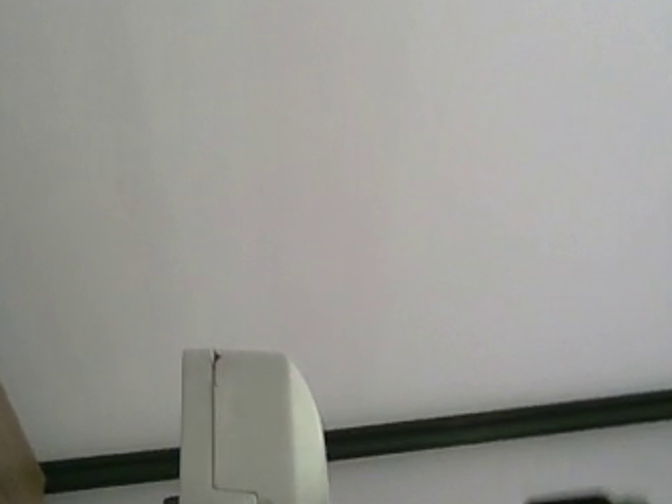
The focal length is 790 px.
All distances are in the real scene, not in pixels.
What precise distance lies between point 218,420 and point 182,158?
0.592m

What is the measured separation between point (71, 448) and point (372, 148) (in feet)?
1.687

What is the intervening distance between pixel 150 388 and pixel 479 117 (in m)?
0.449

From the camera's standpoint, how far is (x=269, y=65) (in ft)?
2.014

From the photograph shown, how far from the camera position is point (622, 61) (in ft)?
2.239

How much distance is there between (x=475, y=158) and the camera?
2.366ft

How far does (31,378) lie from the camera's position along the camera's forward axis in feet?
2.634

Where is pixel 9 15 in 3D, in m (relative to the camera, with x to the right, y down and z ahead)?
(-0.231, -0.168, 0.540)

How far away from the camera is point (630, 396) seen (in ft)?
3.435

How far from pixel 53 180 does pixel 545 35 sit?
0.417m

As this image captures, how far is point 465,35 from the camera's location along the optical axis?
633 millimetres

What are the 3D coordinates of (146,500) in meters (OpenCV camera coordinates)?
(-0.227, 0.297, 0.919)

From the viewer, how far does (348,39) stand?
24.15 inches

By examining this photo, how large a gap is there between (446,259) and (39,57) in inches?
17.02

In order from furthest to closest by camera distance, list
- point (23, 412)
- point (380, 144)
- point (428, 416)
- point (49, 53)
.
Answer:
point (428, 416)
point (23, 412)
point (380, 144)
point (49, 53)

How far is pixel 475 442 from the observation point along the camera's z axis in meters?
1.007

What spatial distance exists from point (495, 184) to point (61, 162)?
0.389 meters

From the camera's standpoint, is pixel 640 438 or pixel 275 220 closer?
pixel 275 220

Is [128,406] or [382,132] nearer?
[382,132]

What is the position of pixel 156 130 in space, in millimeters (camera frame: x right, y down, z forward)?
(-146, -99, 632)

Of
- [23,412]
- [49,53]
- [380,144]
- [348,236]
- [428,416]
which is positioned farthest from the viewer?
[428,416]

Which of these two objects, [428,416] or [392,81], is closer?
[392,81]

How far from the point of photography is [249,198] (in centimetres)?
70.1
